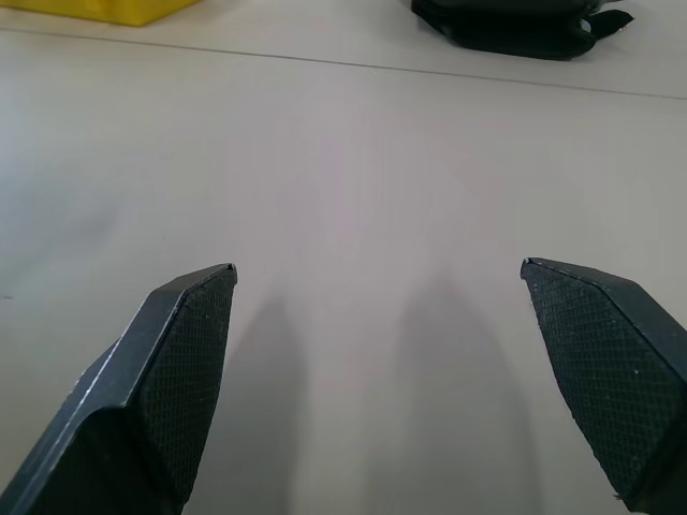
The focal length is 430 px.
Give me the depth of the spot at pixel [413, 275]. Measure in inches.
Answer:
About 5.6 inches
Give me the depth of the spot at pixel [192, 336]. Measure in inches.
Answer:
About 2.9 inches
Give me the depth of the spot at pixel [535, 486]. Measure in inches.
Answer:
About 3.7 inches
